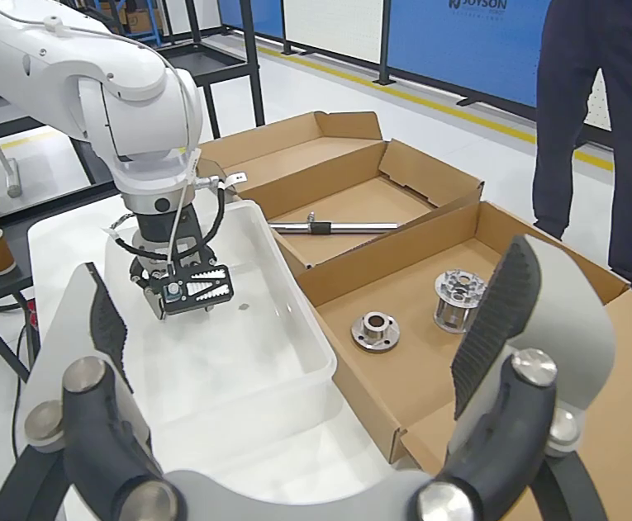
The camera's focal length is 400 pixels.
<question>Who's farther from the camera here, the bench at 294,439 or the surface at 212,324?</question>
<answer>surface at 212,324</answer>
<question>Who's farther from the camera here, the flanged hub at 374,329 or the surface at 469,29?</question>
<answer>surface at 469,29</answer>
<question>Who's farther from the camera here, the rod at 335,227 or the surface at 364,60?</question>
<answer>surface at 364,60</answer>
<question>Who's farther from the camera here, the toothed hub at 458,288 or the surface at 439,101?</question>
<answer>surface at 439,101</answer>
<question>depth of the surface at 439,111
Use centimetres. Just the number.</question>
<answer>246</answer>
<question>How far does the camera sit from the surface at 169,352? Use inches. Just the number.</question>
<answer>18</answer>
